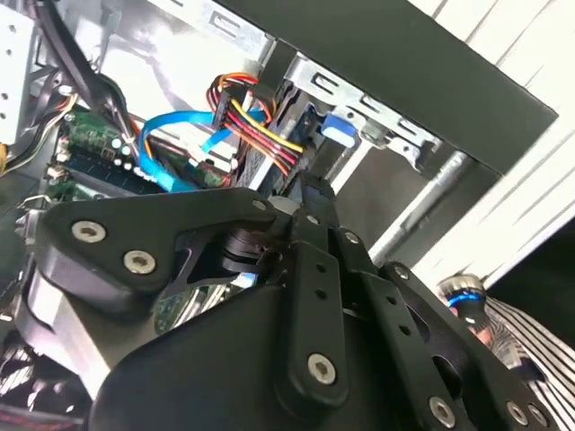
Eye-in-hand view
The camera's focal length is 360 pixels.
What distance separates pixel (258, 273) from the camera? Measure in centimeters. About 11.3 cm.
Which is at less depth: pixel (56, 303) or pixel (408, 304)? That would be pixel (56, 303).
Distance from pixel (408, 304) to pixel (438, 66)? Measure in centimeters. It comes to 9.9 cm.
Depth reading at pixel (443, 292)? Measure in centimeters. I'd say 46.1 cm.
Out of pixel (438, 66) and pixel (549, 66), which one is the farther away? The farther one is pixel (549, 66).
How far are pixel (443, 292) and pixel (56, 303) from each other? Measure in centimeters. 47.3 cm or so.
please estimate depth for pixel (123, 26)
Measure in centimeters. About 28.5 cm.
